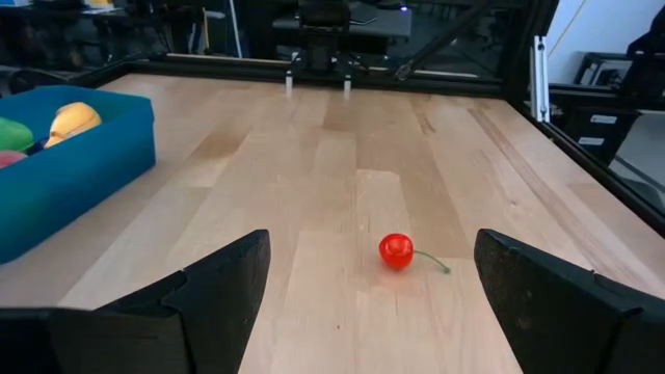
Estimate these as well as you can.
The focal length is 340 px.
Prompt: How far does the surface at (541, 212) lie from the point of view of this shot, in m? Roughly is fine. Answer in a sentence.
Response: The depth is 0.32 metres.

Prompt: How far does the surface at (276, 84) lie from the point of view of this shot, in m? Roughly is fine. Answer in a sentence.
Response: The depth is 0.62 metres.

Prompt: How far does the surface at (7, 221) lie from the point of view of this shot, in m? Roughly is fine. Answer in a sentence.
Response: The depth is 0.23 metres.

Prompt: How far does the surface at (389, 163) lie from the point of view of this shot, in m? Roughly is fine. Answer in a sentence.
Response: The depth is 0.39 metres.

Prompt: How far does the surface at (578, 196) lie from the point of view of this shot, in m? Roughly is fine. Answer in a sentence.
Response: The depth is 0.35 metres.

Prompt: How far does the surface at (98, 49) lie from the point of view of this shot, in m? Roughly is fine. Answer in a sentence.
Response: The depth is 3.07 metres.

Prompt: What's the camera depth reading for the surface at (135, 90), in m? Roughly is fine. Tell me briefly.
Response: Depth: 0.55 metres.

